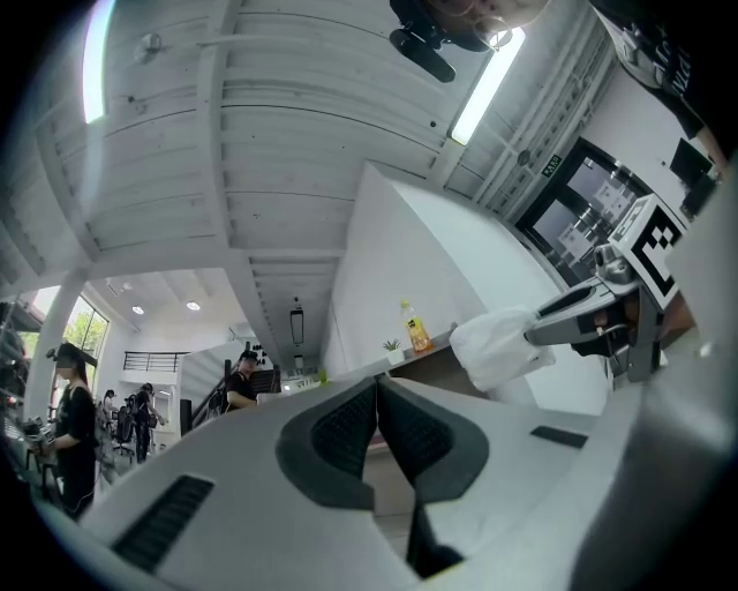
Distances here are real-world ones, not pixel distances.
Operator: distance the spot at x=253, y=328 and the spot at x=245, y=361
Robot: 4.3 feet.
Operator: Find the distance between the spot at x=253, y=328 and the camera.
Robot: 8.5 feet.
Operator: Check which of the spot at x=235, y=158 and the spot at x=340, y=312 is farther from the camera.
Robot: The spot at x=340, y=312.
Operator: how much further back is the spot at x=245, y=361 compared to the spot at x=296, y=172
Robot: 0.8 feet.
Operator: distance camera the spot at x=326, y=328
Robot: 10.5 feet.
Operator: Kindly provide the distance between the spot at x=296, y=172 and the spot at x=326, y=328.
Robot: 8.5 feet.
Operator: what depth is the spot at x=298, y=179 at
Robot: 4.2 feet.
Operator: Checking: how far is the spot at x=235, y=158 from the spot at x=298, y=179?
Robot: 1.8 feet.
